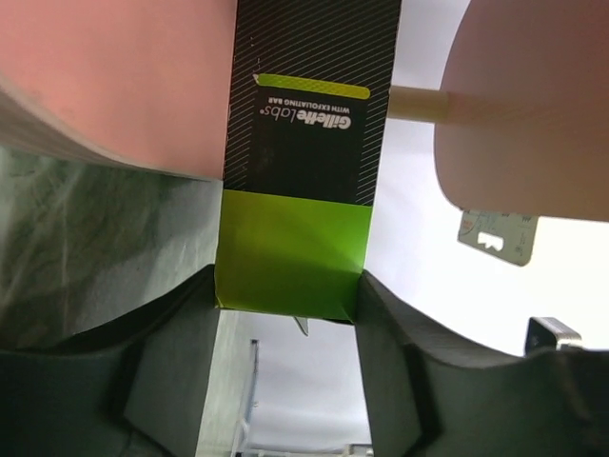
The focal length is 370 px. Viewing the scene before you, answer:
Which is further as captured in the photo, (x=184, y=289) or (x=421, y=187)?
(x=421, y=187)

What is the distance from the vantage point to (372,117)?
0.425 ft

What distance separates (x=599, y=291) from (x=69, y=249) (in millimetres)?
750

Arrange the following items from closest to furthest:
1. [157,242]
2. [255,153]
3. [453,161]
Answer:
[255,153] → [157,242] → [453,161]

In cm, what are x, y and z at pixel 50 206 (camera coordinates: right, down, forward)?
(-5.8, -0.6, 8.5)

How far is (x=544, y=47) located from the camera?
205mm

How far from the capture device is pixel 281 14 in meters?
0.12

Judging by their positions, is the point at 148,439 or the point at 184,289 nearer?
the point at 148,439

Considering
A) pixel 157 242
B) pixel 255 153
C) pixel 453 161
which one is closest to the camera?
pixel 255 153

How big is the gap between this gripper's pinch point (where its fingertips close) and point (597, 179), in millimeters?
141

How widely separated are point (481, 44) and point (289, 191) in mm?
243

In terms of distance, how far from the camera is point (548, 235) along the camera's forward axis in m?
0.56

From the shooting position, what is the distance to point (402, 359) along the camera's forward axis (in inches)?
2.95

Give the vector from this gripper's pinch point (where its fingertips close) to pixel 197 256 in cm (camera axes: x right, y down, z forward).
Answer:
(-5.6, -0.3, 6.8)

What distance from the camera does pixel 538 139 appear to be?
20.4cm

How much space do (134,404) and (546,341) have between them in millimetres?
351

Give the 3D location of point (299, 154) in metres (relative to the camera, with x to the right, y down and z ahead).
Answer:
(-0.001, -0.027, 0.131)

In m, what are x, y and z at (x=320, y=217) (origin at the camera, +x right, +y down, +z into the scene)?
(0.006, -0.005, 0.134)

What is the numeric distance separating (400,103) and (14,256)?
1.064 ft

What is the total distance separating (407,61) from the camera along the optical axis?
465 millimetres

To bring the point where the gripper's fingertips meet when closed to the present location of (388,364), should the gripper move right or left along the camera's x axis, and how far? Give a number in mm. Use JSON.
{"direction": "right", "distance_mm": 26}

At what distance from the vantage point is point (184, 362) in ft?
0.33

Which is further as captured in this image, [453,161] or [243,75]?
[453,161]

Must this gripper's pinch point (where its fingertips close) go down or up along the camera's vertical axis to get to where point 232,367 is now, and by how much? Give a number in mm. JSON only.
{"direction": "down", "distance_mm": 129}

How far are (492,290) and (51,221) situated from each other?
25.38 inches

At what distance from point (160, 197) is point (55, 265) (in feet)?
0.22

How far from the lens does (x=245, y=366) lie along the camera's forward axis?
53.5 cm
